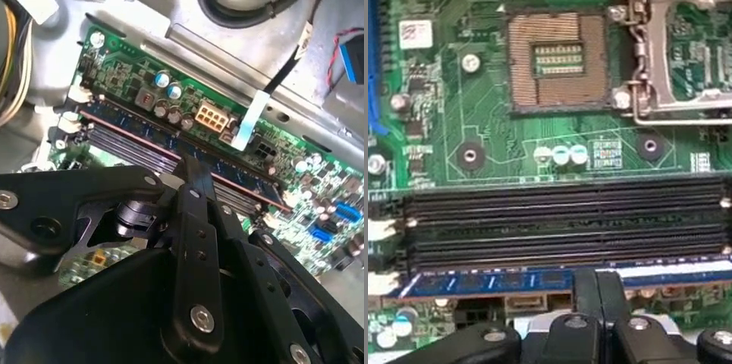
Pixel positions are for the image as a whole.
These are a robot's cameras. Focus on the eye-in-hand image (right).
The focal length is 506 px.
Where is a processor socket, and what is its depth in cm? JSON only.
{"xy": [560, 56], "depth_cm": 20.9}
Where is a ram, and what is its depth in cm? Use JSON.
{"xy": [497, 282], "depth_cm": 19.4}
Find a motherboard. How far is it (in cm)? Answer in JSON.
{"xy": [472, 127], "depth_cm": 21.0}
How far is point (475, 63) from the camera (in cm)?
20.6
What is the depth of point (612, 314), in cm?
12.6
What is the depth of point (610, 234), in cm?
20.6
